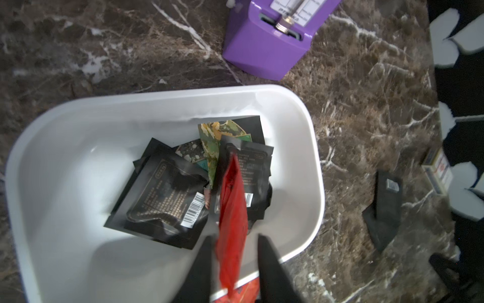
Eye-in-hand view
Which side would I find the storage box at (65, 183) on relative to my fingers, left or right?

Left, I think.

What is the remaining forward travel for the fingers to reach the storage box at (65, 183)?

Still 2.0 inches.

